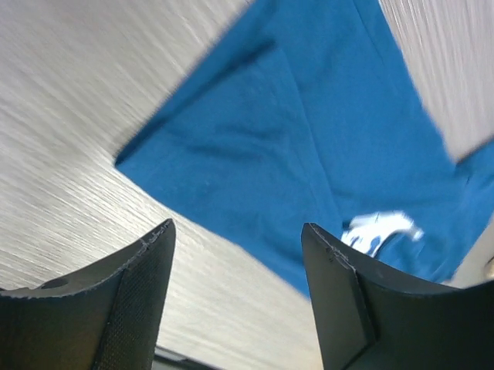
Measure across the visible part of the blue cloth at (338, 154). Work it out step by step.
Actual size ≈ 26.5 cm
Edges: (251, 253), (408, 76)
Size in the image = √((408 - 251)² + (253 - 76)²) = 237 px
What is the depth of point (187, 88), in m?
0.242
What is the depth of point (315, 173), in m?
0.329
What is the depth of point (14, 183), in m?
0.221
